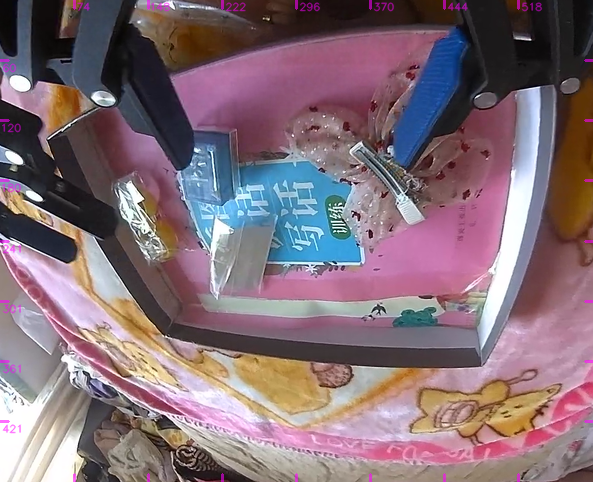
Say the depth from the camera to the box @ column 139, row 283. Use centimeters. 27.5 cm
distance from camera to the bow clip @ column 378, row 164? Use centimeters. 14.0 cm
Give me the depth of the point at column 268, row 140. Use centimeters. 17.8 cm
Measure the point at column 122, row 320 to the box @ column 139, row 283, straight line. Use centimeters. 16.8 cm
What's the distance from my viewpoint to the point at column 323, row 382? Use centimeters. 35.2 cm
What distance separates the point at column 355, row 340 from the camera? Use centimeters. 25.5 cm
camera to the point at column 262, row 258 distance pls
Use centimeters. 23.1 cm
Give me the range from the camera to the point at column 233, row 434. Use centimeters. 64.1 cm
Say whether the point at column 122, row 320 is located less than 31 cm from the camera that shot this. no
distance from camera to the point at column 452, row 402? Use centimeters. 31.9 cm
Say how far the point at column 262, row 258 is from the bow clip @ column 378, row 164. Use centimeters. 12.0 cm
